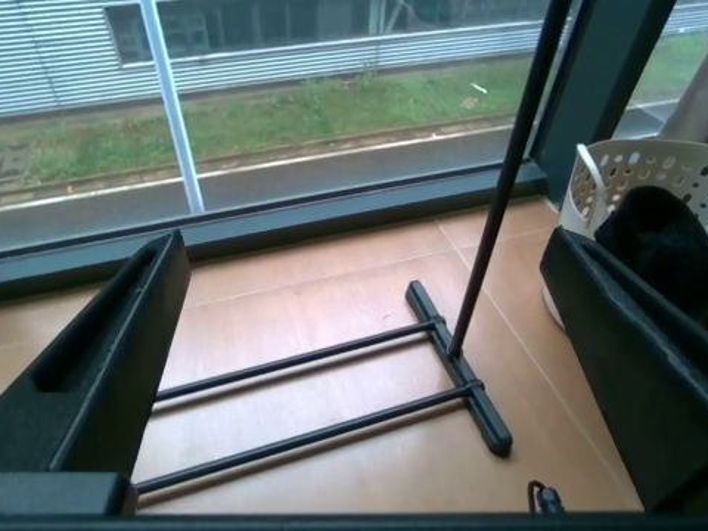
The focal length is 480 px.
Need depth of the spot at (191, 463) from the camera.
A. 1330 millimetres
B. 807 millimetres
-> B
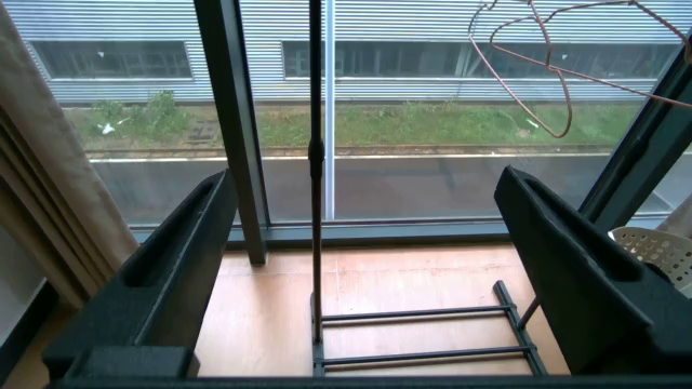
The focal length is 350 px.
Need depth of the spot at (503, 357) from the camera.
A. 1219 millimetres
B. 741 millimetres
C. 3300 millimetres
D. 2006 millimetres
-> A
